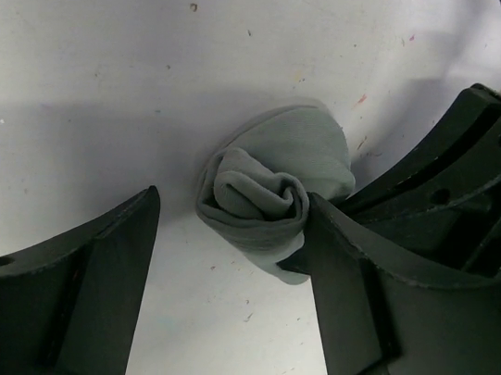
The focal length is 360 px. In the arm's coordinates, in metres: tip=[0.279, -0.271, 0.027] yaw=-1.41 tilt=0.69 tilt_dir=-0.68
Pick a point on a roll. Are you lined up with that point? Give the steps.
Roll: at (273, 194)
Going straight down, the gripper lands at: (229, 198)
Error right in the image ~ 0.014 m
Error up in the image ~ 0.003 m
Image right, in the arm's axes = (cos(yaw), sin(yaw)) = (cos(-1.41), sin(-1.41)) = (0.160, -0.987)
Image up, in the arm's axes = (-sin(yaw), cos(yaw)) = (0.987, 0.160)
Move = error right * image right + error up * image up = 0.014 * (0.160, -0.987) + 0.003 * (0.987, 0.160) = (0.005, -0.013) m
New position = tip + move = (0.279, -0.271) + (0.005, -0.013) = (0.284, -0.284) m
Length of the move = sqrt(0.005**2 + (-0.013)**2) = 0.014 m
Lined up (within 0.02 m)? 0.014 < 0.02, so yes
